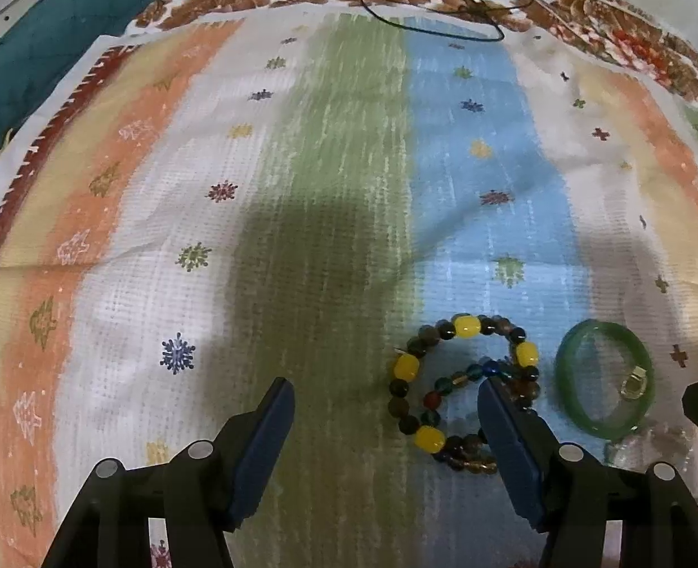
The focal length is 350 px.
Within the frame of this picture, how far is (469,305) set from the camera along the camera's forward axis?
0.603 feet

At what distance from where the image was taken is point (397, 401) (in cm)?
15.9

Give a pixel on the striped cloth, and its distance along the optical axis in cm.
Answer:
(323, 180), 22.5 cm

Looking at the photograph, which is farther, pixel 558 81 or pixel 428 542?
pixel 558 81

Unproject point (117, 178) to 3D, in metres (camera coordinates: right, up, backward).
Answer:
(-0.198, 0.090, -0.236)

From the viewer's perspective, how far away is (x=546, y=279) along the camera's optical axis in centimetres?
18.7

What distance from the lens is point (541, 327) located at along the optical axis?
0.577ft

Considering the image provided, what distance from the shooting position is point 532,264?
0.191m

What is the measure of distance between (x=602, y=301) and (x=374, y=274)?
0.149 meters

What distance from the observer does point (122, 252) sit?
0.662 ft

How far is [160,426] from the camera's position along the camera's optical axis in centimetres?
15.2

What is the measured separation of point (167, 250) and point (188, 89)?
0.675 feet

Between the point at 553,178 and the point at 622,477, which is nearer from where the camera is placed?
the point at 622,477

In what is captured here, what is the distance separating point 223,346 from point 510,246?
17.7 cm

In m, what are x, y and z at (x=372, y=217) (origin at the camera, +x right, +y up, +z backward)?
(0.014, 0.041, -0.212)

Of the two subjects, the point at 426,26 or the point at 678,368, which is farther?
the point at 426,26

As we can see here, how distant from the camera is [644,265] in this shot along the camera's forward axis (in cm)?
18.8

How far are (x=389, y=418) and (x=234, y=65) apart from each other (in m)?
0.363

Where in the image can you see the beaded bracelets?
[457, 389]
